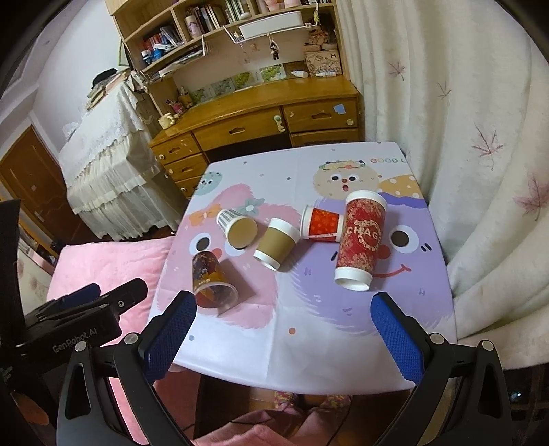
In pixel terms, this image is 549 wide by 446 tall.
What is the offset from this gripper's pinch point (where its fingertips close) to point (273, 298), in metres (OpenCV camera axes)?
(-0.020, 0.086, 0.267)

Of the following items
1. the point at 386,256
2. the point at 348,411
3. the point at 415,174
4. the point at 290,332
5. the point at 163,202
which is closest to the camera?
the point at 290,332

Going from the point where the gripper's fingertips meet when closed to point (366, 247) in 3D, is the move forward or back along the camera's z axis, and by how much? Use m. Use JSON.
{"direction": "forward", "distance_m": 0.202}

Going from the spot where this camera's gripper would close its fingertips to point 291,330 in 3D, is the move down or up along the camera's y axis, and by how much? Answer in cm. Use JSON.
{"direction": "down", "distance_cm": 13.4}

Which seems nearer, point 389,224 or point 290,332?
point 290,332

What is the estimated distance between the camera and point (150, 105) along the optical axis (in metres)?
1.03

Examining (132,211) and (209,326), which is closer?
(209,326)

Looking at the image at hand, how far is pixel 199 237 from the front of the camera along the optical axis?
542 mm

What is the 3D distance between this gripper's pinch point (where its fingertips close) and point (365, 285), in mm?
254

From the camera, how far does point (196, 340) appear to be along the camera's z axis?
1.240ft

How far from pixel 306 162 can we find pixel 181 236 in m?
0.43

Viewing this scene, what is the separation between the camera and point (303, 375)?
30.1cm

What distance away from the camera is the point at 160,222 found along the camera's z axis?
1.53 meters

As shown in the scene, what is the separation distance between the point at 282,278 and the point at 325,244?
11.3 centimetres

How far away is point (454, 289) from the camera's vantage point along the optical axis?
29.8 cm

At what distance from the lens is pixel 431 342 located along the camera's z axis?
63 mm

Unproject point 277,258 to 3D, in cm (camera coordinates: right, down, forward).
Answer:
(-1.1, 4.3, 39.7)

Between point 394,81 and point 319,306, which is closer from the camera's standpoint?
point 319,306

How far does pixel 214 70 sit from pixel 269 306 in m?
1.56

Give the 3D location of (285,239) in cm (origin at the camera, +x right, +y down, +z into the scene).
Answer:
(0.5, 0.8, 40.0)

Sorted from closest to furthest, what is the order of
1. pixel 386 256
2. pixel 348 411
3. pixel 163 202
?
pixel 386 256 → pixel 348 411 → pixel 163 202

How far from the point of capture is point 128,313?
61.1cm

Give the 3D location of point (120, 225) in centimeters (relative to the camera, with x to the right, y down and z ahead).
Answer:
(-149.6, -9.3, 151.9)

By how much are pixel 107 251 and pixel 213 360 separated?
0.99 meters

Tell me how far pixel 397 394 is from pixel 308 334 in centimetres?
81.5

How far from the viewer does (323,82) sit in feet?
2.99

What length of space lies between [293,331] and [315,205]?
0.973 ft
